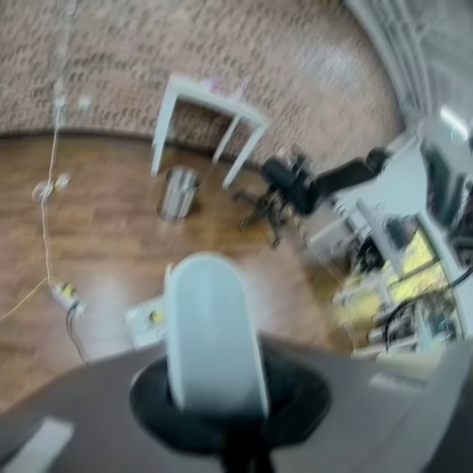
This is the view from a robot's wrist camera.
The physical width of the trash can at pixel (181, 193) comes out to 20.4 centimetres.
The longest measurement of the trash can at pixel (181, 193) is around 37.1 centimetres.
